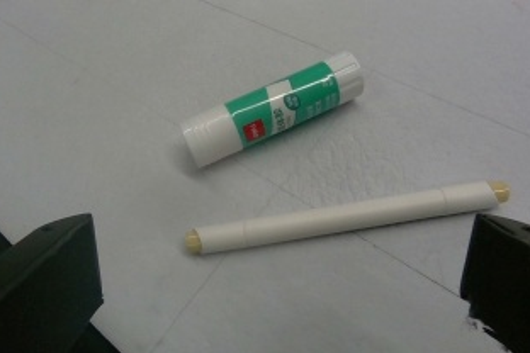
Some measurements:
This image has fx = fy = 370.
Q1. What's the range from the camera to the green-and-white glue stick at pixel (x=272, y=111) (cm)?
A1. 19 cm

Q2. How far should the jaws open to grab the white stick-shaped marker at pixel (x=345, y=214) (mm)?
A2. 13 mm

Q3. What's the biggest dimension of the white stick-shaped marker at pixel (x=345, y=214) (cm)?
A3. 15 cm

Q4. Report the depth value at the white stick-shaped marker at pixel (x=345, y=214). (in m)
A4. 0.17 m

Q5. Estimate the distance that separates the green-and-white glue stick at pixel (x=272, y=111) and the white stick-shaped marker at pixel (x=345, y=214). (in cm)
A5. 6 cm

